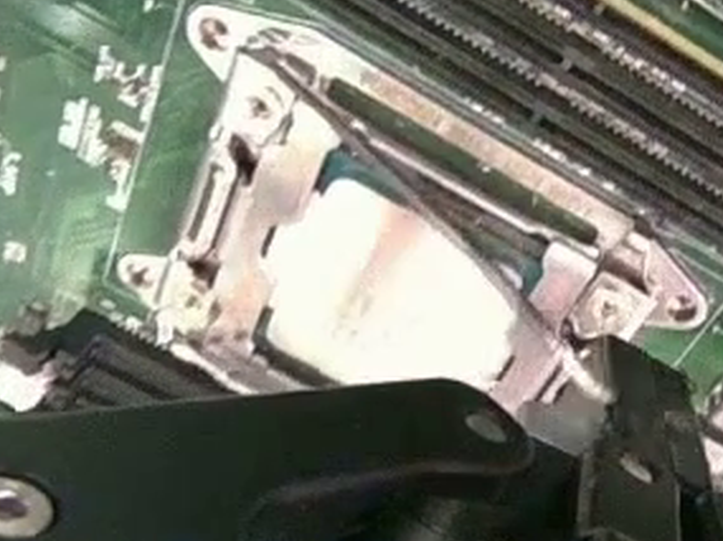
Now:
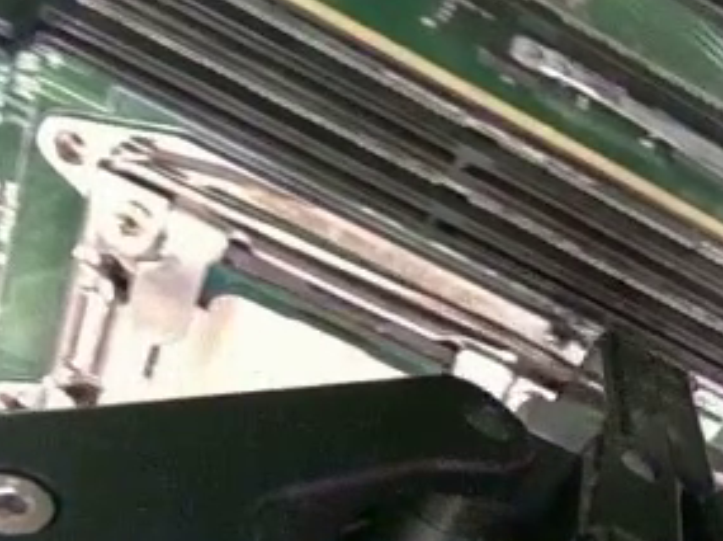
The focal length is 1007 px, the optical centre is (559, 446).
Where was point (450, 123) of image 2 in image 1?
[558, 27]
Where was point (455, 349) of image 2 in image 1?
[545, 242]
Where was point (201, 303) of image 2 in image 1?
[318, 188]
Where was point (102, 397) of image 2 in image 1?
[216, 274]
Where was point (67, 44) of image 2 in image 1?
out of view
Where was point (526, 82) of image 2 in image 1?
out of view
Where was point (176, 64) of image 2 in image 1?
out of view
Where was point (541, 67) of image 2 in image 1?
out of view
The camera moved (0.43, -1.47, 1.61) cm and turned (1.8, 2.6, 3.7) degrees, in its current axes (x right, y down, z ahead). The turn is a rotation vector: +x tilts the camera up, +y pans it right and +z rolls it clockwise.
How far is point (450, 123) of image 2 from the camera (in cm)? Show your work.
In image 1: (558, 27)
Lens distortion: small
Corrected for the turn = (558, 27) rotated by (-1.8, -2.6, -3.7) degrees = (487, 65)
Shift in y = 65 - 123 = -58 px
Pixels from centre = 65 - 446 = -381 px
Depth = (focal length · move down - pixels from centre · move ahead) / shift = (1007 · (-1.47) - (-381) · 1.61) / (-58) = (-1480.29 - (-613.41)) / (-58) = -866.88 / (-58) = 14.9 cm
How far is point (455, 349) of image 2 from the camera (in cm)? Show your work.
In image 1: (545, 242)
Lens distortion: small
Corrected for the turn = (545, 242) rotated by (-1.8, -2.6, -3.7) degrees = (487, 277)
Shift in y = 277 - 349 = -72 px
Pixels from centre = 277 - 446 = -169 px
Depth = (focal length · move down - pixels from centre · move ahead) / shift = (1007 · (-1.47) - (-169) · 1.61) / (-72) = (-1480.29 - (-272.09)) / (-72) = -1208.2 / (-72) = 16.8 cm
